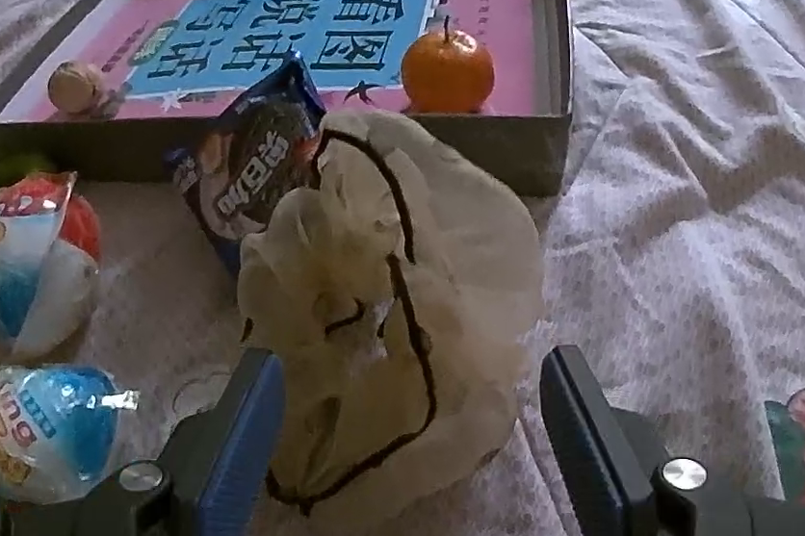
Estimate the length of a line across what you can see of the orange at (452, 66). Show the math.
True size: about 3.8 cm
Endpoints: (401, 66), (493, 66)
Size in pixels = 493 - 401 = 92 px
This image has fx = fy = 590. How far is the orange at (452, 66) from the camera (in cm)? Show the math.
Depth = focal length * true size / size in pixels = 590 * 3.8 / 92 = 24.4 cm
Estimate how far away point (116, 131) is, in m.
0.229
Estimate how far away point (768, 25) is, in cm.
28.9
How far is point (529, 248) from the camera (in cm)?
14.4
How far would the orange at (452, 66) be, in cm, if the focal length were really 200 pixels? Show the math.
Depth = focal length * true size / size in pixels = 200 * 3.8 / 92 = 8.3 cm
